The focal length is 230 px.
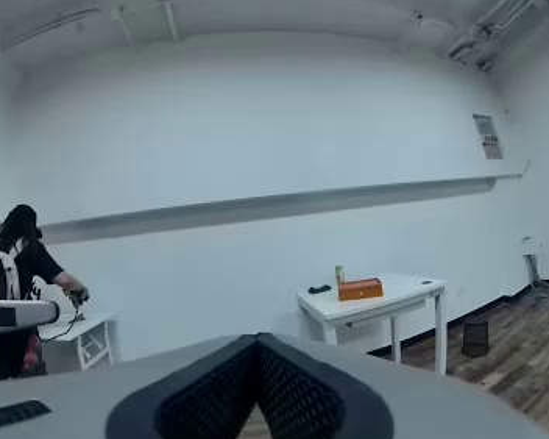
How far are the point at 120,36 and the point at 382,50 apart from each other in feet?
8.55

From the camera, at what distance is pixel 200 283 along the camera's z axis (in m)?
1.70

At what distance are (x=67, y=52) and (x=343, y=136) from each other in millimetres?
2735

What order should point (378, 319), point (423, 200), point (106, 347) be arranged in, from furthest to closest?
point (423, 200), point (106, 347), point (378, 319)

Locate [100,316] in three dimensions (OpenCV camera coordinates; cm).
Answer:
(-130.0, 73.6, 144.4)

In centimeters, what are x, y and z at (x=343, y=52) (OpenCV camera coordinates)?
(69.7, -162.9, 199.3)

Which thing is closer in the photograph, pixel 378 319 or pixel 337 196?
pixel 378 319

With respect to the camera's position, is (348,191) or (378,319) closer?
(378,319)

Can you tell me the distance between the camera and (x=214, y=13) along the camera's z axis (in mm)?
1618

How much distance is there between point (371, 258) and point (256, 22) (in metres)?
2.36

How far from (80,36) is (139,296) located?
238.2cm

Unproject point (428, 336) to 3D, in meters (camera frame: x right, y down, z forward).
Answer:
(1.501, 1.129, 1.950)

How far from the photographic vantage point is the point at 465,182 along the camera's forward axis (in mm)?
2200

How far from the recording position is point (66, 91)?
1561 millimetres

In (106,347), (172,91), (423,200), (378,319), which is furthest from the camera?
(423,200)

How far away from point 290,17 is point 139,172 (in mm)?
1927

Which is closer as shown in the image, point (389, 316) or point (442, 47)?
point (389, 316)

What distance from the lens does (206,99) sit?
174.0cm

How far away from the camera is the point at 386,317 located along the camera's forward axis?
1.18 m

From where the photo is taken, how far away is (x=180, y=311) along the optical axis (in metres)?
1.66

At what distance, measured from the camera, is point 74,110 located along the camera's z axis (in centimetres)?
156.2

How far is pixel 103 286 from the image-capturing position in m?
1.57

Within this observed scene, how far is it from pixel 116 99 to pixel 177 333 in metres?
2.00
